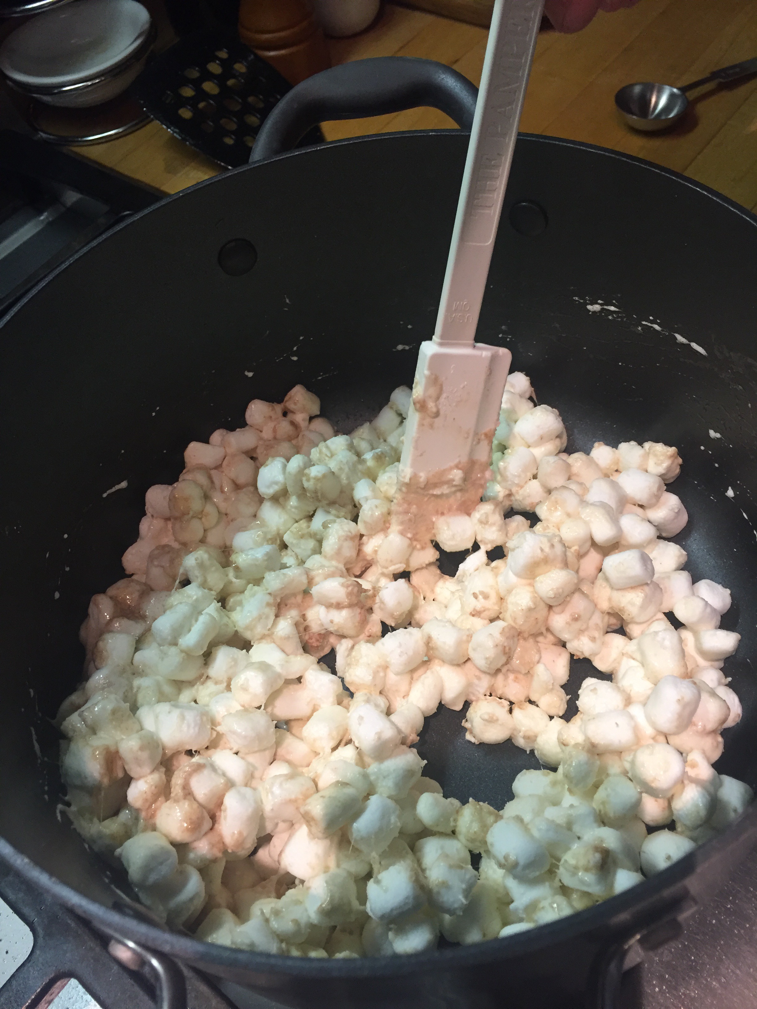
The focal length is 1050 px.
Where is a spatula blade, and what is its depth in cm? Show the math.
Pixel: (449, 433)
Edges: (419, 540), (473, 344)
Size in pixels = sqrt((473 - 419)^2 + (540 - 344)^2) = 203 px
Actual size ≈ 8.0 cm
Depth = focal length * actual size / size in pixels = 1050 * 8.0 / 203 = 41.4 cm
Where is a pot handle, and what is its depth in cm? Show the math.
Pixel: (364, 97)
Edges: (266, 119), (467, 79)
Size in pixels = sqrt((467 - 266)^2 + (119 - 79)^2) = 205 px
Actual size ≈ 8.0 cm
Depth = focal length * actual size / size in pixels = 1050 * 8.0 / 205 = 41.0 cm
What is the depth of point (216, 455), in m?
0.465
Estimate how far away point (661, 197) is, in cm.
40.2
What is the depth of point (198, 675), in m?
0.414
